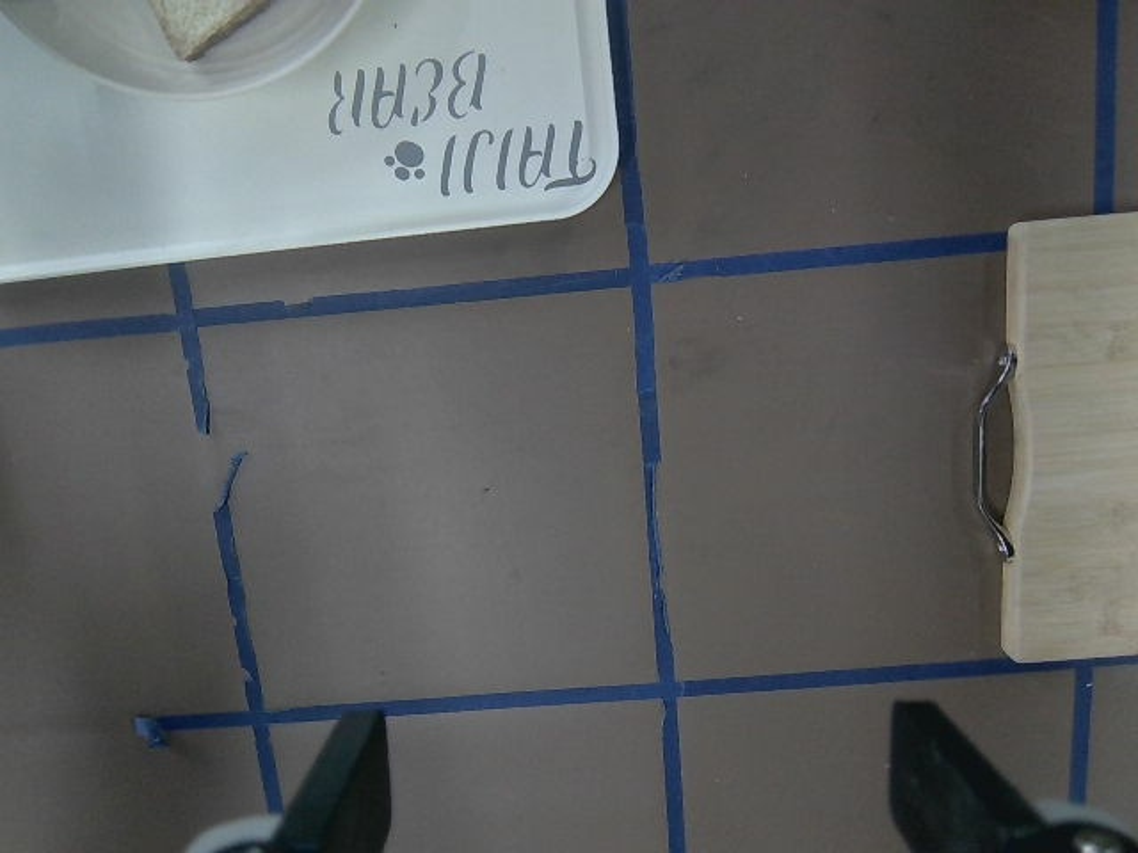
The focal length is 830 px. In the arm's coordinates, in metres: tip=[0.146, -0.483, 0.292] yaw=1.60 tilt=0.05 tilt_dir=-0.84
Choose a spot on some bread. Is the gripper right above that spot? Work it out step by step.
Bread: pixel (196, 25)
Spot straight below the gripper: (615, 454)
Gap right in the image ≈ -0.206 m
Gap up in the image ≈ 0.226 m
Image right, in the arm's axes = (cos(yaw), sin(yaw)) = (cos(1.60), sin(1.60)) = (-0.029, 1.000)
Image up, in the arm's axes = (-sin(yaw), cos(yaw)) = (-1.000, -0.029)
Move = gap right × image right + gap up × image up = -0.206 × (-0.029, 1.000) + 0.226 × (-1.000, -0.029) = (-0.220, -0.213) m
New position = tip + move = (0.146, -0.483) + (-0.220, -0.213) = (-0.074, -0.696) m
Distance to move = √((-0.220)² + (-0.213)²) = 0.306 m
Lined up (within 0.02 m)? 0.306 ≥ 0.02, so no
